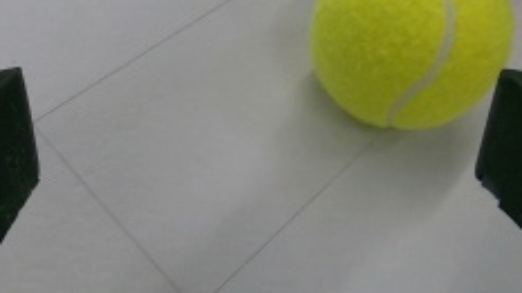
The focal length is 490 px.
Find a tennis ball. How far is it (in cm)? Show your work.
Pixel: (413, 19)
Endpoints: (312, 32), (511, 32)
Apparent span = 511 − 312 = 199 px
Actual span ≈ 6.1 cm
Distance = focal length × actual span / apparent span = 490 × 6.1 / 199 = 15.0 cm
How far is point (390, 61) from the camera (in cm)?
14.6
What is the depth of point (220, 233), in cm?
16.2
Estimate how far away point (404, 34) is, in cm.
14.3
